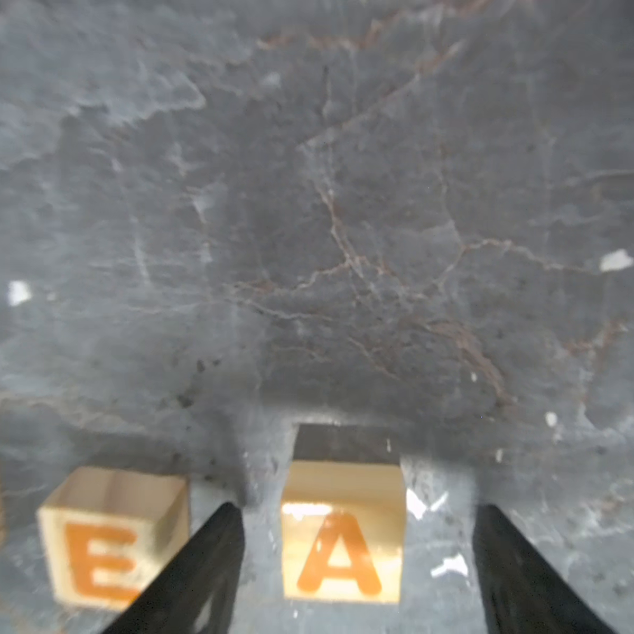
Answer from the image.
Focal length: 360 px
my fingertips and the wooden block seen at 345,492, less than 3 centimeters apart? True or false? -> True.
